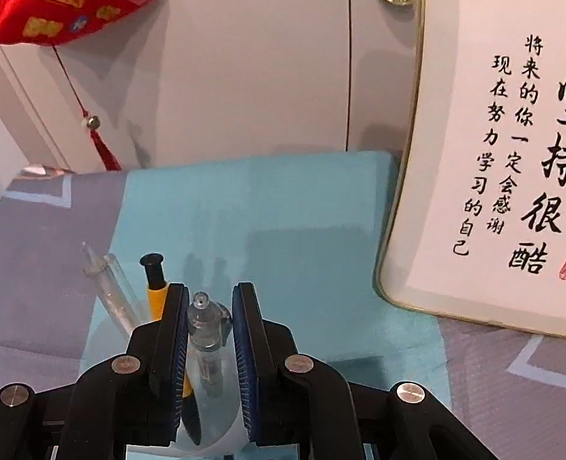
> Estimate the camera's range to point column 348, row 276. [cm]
26.2 centimetres
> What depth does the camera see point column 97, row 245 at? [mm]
285 millimetres
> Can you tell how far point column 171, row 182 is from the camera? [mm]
325 millimetres
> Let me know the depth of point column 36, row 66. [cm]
43.0 centimetres
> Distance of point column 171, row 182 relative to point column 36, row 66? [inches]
14.1 inches
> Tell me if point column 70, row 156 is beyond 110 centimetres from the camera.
no
